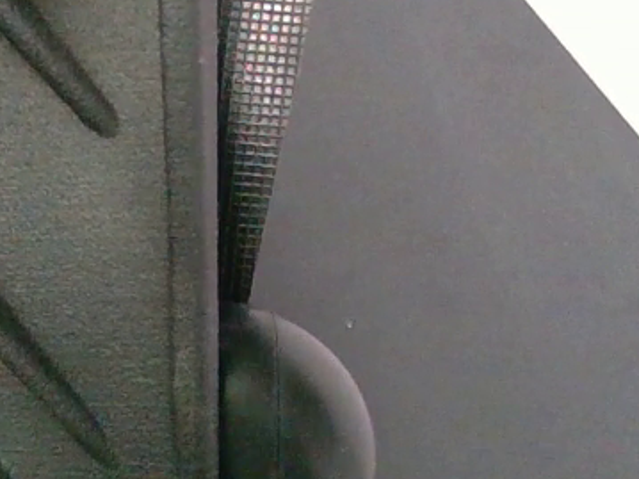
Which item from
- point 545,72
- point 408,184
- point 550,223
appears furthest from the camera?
point 545,72

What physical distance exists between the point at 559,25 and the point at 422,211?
0.974 ft

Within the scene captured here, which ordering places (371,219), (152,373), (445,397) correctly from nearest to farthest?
(152,373) → (445,397) → (371,219)

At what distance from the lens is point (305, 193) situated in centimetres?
45.5

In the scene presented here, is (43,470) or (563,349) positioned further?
(563,349)

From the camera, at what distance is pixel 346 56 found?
1.753 feet

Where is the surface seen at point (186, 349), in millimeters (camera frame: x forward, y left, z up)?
(80, 14, -11)

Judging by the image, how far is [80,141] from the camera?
7.8 centimetres

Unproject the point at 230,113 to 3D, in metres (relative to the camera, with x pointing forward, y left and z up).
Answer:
(0.087, 0.010, 0.014)

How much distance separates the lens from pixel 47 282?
0.262 ft

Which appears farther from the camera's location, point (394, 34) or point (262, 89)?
point (394, 34)

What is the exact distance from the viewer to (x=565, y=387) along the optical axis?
48.4 centimetres

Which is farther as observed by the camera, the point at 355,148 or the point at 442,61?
the point at 442,61

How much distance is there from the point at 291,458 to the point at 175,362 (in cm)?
2.1

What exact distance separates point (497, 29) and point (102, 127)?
2.008ft

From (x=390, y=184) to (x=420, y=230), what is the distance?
0.113ft

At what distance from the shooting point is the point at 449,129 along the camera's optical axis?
55.0 centimetres

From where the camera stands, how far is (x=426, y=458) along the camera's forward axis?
41.2cm

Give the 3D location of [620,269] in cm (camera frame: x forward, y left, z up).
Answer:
(56.4, -20.1, -1.9)

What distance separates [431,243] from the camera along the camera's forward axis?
48.7cm

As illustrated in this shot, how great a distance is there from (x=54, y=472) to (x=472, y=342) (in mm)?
402

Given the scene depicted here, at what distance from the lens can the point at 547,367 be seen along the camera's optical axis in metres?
0.485

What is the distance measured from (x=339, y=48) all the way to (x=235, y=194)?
0.464 meters
